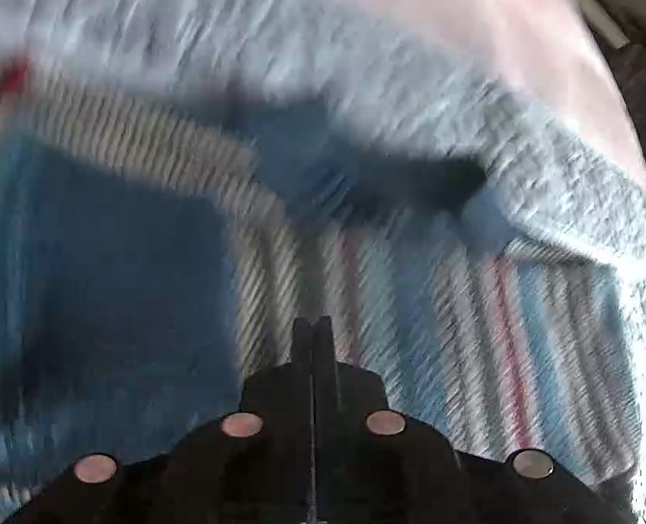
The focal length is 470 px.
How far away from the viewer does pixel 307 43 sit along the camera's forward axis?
29.7cm

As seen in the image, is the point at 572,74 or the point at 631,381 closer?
the point at 631,381

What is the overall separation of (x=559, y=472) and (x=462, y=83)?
15.55 inches

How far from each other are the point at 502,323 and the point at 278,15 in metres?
0.269

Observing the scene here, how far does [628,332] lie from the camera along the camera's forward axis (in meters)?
0.467

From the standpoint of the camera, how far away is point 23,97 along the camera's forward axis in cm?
17.7

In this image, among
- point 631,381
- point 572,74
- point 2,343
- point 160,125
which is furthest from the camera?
point 572,74

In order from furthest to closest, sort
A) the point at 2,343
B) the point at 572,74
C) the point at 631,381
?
the point at 572,74 > the point at 631,381 > the point at 2,343

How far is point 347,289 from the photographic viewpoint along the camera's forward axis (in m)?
0.249

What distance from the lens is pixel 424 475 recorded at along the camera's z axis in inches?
2.75

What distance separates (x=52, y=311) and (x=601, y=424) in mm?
444

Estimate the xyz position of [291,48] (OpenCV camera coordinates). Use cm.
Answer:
(-2.0, -14.1, 28.8)

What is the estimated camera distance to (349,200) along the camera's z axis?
0.859 ft

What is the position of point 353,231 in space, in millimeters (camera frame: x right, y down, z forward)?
(17, -17, 262)

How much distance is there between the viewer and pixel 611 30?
1336 millimetres

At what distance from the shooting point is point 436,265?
29.4 centimetres

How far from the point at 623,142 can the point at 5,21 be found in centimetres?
87.0

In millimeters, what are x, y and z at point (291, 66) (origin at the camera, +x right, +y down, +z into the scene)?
(-20, -125, 283)

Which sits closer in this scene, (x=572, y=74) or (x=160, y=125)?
(x=160, y=125)

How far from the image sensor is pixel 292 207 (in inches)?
9.58

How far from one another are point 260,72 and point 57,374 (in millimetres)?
204

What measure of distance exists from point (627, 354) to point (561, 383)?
18.1 cm

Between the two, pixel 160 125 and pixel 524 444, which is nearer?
pixel 160 125
